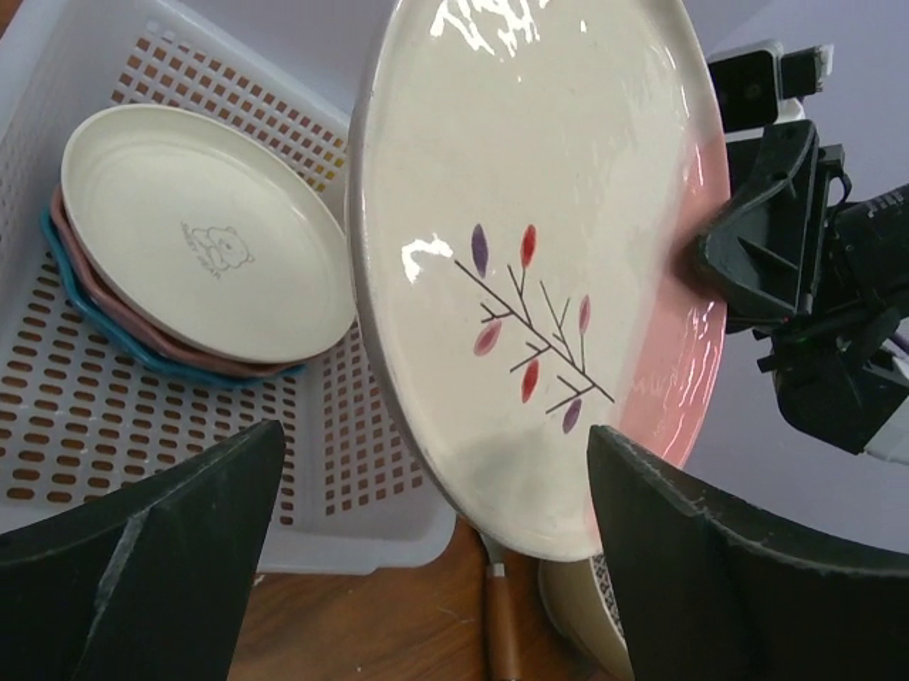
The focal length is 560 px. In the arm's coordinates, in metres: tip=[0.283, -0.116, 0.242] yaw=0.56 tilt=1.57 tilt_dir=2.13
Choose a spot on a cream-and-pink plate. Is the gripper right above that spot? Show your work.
Cream-and-pink plate: at (537, 170)
Where the gripper would land: (432, 436)
Offset right in the picture ≈ -0.005 m (as if seen from straight overhead; perspective puts the point's pixel right of the landing spot)
Offset up in the picture ≈ 0.067 m
Picture right, in the arm's axes = (cos(yaw), sin(yaw)) = (cos(0.56), sin(0.56)) = (0.847, 0.531)
Picture up, in the arm's axes = (-sin(yaw), cos(yaw)) = (-0.531, 0.847)
Move = offset right × picture right + offset up × picture up = -0.005 × (0.847, 0.531) + 0.067 × (-0.531, 0.847) = (-0.040, 0.054) m
Target = tip + move = (0.283, -0.116) + (-0.040, 0.054) = (0.243, -0.062) m
Distance to move = √((-0.040)² + 0.054²) = 0.067 m
Lined up (within 0.02 m)? 0.067 ≥ 0.02, so no
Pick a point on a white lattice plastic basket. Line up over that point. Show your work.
White lattice plastic basket: at (93, 424)
Where the gripper would land: (432, 436)
Offset right in the picture ≈ -0.052 m
Offset up in the picture ≈ 0.088 m
Picture right, in the arm's axes = (cos(yaw), sin(yaw)) = (cos(0.56), sin(0.56)) = (0.847, 0.531)
Picture up, in the arm's axes = (-sin(yaw), cos(yaw)) = (-0.531, 0.847)
Move = offset right × picture right + offset up × picture up = -0.052 × (0.847, 0.531) + 0.088 × (-0.531, 0.847) = (-0.091, 0.047) m
Target = tip + move = (0.283, -0.116) + (-0.091, 0.047) = (0.192, -0.069) m
Distance to move = √((-0.091)² + 0.047²) = 0.102 m
Lined up before moving (within 0.02 m)? 0.102 ≥ 0.02, so no
